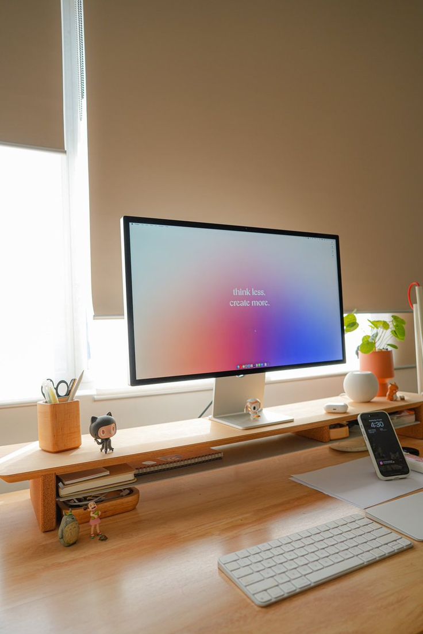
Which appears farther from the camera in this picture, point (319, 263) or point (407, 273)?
point (407, 273)

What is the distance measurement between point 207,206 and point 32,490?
4.15 feet

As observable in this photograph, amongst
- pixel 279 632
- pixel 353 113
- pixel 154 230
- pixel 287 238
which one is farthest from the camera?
pixel 353 113

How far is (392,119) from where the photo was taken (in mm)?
2363

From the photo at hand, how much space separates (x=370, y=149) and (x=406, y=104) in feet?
1.42

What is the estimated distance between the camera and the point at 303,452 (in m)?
1.25

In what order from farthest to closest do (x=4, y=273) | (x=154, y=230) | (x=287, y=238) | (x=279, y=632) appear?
(x=4, y=273) > (x=287, y=238) > (x=154, y=230) > (x=279, y=632)

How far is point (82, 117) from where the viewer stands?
1608mm

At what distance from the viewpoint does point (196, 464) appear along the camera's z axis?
1028 mm

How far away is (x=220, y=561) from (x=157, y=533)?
0.57 feet

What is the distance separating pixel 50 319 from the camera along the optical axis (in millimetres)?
1576

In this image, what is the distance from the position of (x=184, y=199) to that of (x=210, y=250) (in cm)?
72

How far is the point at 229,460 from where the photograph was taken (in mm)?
1049

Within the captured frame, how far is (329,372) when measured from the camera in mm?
2125

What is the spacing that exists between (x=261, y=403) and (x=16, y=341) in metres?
0.91

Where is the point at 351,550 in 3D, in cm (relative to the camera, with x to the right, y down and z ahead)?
(23, 38, 70)

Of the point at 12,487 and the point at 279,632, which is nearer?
the point at 279,632

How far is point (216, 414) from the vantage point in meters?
1.15

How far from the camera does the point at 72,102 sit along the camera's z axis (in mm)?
1615

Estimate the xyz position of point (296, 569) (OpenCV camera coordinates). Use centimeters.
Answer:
(13, 38, 65)

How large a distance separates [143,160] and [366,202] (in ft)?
3.98

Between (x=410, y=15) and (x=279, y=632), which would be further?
(x=410, y=15)

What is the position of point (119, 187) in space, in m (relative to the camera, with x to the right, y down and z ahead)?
(-0.34, -0.48, 1.60)
